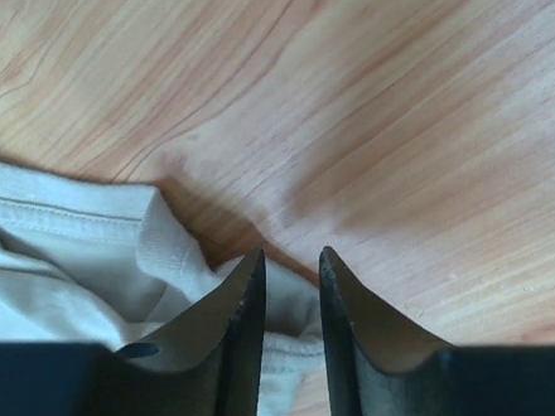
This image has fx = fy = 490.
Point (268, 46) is 0.00 m above the table.
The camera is 0.13 m above the table.
